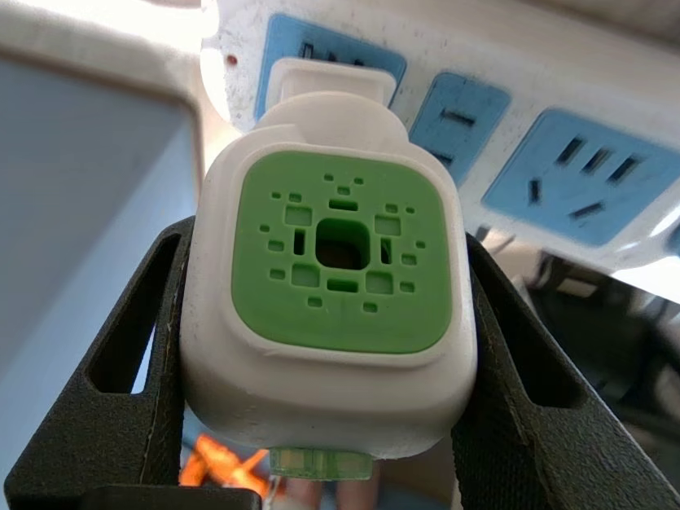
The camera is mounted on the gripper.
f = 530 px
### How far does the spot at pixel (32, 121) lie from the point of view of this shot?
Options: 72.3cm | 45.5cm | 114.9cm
114.9cm

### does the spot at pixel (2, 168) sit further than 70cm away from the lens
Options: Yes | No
Yes

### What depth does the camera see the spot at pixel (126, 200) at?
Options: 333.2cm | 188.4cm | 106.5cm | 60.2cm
106.5cm

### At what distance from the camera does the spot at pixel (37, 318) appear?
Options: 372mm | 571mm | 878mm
878mm

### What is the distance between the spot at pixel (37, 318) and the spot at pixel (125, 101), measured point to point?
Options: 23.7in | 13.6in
23.7in

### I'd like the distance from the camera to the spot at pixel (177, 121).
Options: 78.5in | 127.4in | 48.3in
48.3in

